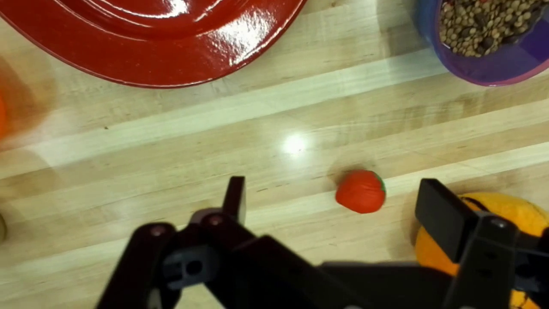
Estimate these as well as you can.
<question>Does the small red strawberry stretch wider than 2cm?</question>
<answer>yes</answer>
